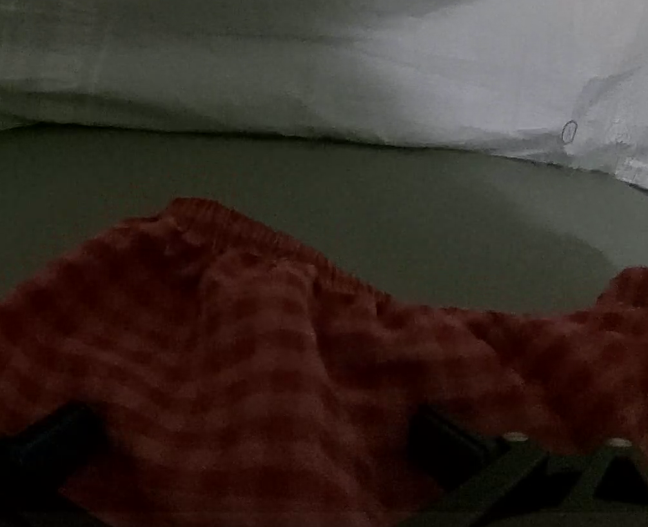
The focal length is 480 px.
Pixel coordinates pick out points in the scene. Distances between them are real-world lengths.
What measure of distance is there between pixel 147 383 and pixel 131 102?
0.27m

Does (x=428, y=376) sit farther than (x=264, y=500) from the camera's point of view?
Yes

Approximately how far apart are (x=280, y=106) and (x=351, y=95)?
5.7 cm

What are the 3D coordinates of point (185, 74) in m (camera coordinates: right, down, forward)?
(-0.097, -0.140, 0.323)

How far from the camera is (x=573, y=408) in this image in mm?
137

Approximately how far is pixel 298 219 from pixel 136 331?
0.458 ft

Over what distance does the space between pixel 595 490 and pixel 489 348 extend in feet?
0.27

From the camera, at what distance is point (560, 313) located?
248 mm

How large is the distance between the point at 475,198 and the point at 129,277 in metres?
0.27

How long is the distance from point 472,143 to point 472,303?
0.24 metres

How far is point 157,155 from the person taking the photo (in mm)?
316

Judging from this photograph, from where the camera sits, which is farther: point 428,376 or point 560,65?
point 560,65

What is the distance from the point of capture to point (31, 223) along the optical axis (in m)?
0.22

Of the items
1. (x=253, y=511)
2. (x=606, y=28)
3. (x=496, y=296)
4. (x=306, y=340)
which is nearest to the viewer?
(x=253, y=511)

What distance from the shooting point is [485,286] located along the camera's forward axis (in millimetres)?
254

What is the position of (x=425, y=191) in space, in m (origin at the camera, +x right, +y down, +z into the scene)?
(0.075, -0.053, 0.345)

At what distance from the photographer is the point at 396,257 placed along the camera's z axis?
0.850 ft

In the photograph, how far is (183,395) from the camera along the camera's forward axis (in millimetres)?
130

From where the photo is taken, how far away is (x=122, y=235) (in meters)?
0.17

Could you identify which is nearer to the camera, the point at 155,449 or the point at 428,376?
the point at 155,449

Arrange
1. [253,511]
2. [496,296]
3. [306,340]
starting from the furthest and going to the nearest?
[496,296] → [306,340] → [253,511]

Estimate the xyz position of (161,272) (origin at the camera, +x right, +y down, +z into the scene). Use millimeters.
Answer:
(-58, 3, 166)

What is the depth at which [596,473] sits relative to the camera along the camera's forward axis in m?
0.08
